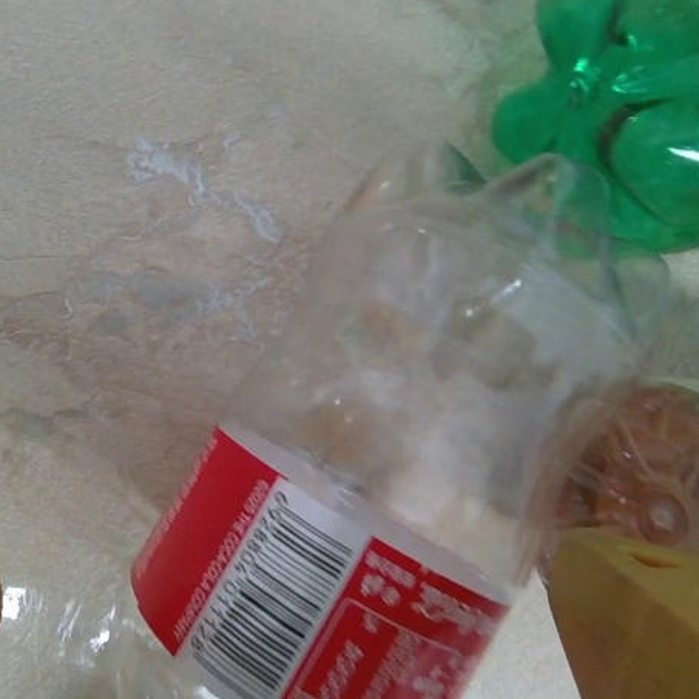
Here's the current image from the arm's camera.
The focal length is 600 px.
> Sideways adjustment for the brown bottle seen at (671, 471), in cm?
7.7 to the right
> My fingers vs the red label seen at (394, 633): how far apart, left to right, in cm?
1.8 to the right
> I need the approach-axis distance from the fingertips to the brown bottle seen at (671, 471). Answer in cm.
2.3
